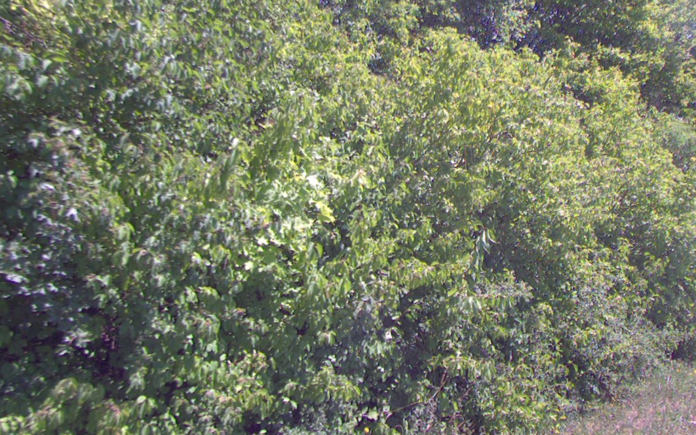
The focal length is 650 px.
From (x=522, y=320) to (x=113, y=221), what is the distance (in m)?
3.63

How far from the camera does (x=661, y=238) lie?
719 centimetres

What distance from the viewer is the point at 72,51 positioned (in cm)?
333

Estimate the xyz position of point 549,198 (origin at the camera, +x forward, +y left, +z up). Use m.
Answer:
(5.93, -1.84, 0.17)

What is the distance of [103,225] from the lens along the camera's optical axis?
3134mm

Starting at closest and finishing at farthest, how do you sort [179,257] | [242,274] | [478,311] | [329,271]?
[179,257] < [242,274] < [329,271] < [478,311]

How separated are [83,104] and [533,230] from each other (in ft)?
13.3

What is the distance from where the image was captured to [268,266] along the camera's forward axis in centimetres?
405

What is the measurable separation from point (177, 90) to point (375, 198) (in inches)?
71.0

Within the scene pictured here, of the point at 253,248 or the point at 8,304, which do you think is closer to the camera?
the point at 8,304

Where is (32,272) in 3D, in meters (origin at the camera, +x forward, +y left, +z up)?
(2.98, 1.44, -0.24)

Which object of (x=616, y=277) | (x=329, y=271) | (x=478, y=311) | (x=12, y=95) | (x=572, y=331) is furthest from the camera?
(x=616, y=277)

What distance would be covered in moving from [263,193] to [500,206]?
8.27 feet

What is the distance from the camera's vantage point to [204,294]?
3.35 m

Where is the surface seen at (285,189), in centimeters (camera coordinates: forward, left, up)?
(415, 39, 17)

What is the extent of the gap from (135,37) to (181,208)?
803mm

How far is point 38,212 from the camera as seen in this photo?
2.63 m

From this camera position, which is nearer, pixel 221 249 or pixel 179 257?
pixel 179 257

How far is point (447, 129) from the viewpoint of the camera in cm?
520

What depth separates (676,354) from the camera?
8676mm

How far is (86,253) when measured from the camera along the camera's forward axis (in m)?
3.15

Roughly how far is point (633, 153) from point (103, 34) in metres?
6.48
